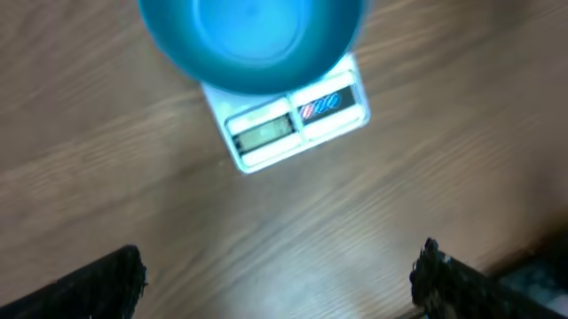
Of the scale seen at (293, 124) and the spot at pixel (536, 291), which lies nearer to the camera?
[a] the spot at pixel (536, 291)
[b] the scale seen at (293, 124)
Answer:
[b]
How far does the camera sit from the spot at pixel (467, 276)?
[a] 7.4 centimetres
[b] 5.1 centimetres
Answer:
[a]
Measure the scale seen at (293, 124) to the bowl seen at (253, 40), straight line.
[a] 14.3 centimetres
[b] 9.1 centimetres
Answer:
[b]
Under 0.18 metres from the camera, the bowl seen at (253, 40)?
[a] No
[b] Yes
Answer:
[a]
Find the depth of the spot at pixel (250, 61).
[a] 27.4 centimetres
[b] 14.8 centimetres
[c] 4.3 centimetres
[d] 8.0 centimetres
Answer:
[a]
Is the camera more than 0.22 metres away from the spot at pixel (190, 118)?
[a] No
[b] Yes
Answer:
[b]
